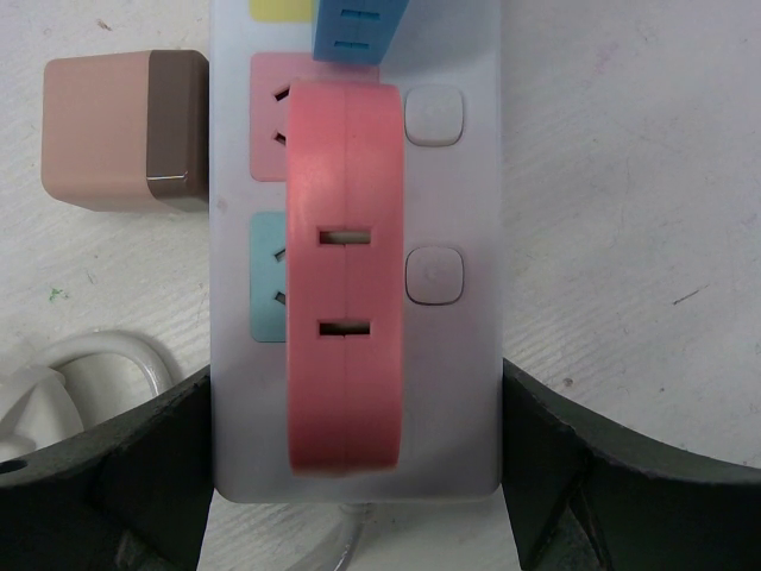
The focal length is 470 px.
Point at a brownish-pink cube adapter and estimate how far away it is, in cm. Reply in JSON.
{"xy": [125, 115], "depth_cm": 11.9}
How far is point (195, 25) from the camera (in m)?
0.141
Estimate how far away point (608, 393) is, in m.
0.144
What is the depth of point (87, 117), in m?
0.120
